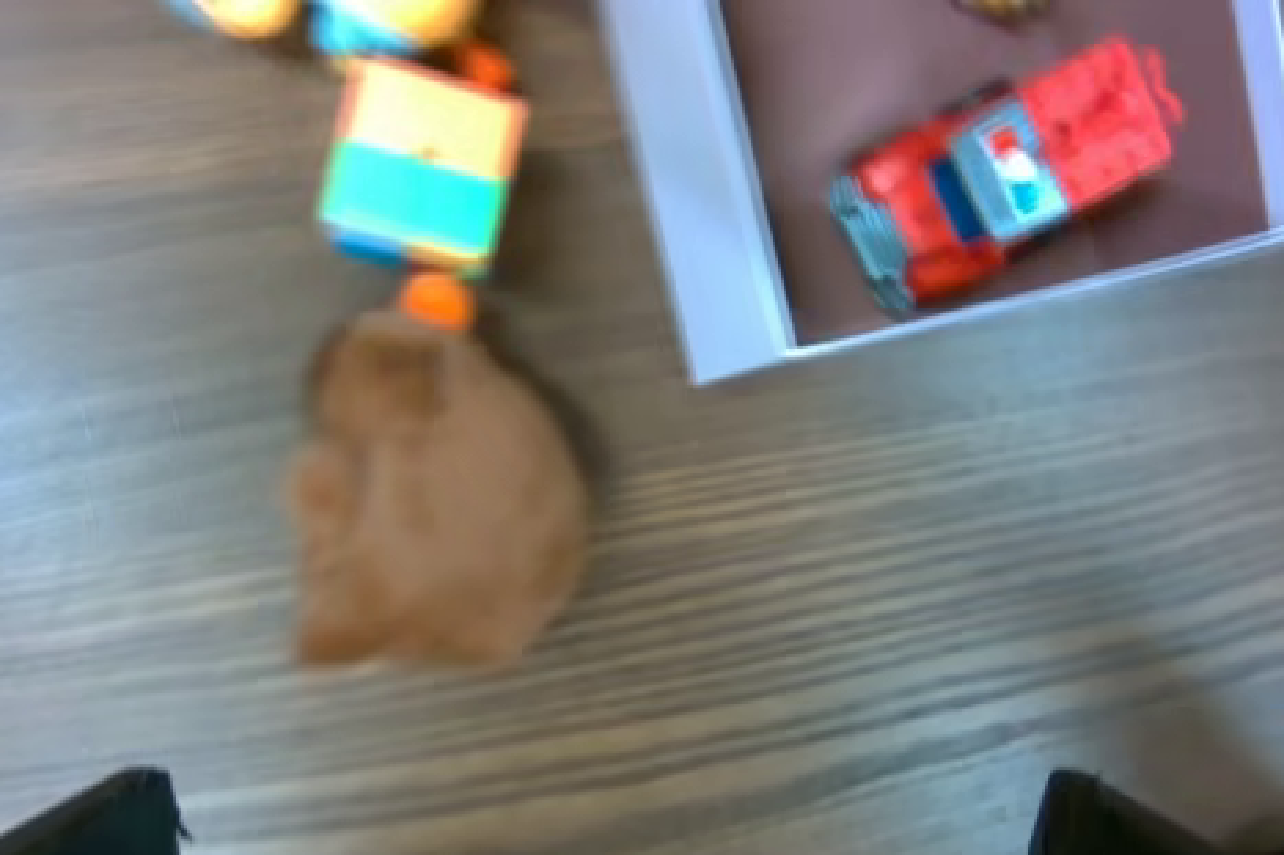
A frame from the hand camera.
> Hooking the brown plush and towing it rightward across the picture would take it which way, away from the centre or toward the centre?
toward the centre
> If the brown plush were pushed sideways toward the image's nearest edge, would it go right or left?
left
